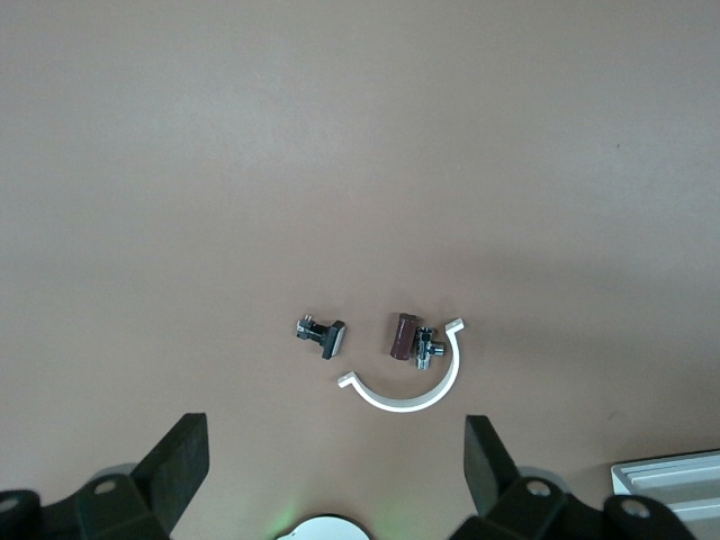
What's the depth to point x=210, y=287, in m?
Maybe 0.630m.
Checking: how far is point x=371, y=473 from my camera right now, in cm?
Its depth is about 67.6cm.
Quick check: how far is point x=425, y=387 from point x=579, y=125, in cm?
The distance is about 41.3cm.
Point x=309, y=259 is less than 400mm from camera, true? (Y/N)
N
